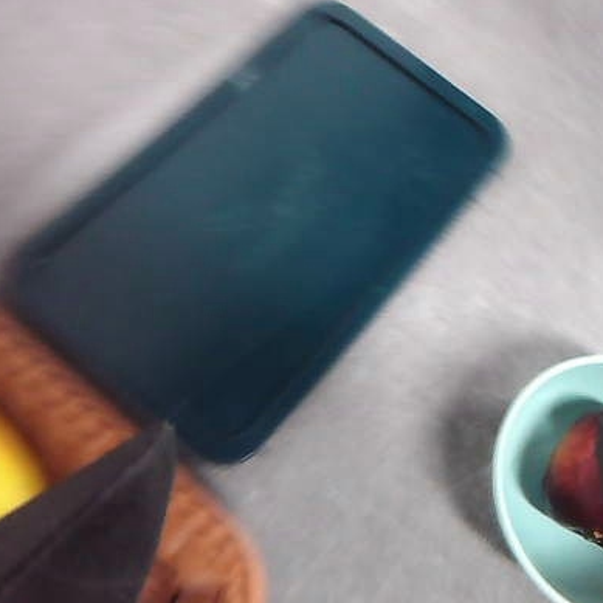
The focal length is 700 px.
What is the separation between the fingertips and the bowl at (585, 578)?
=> 10.6 in
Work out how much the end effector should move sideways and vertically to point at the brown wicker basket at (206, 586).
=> 3.0 in to the left and 6.0 in down
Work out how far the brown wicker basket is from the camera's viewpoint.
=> 11.4 in
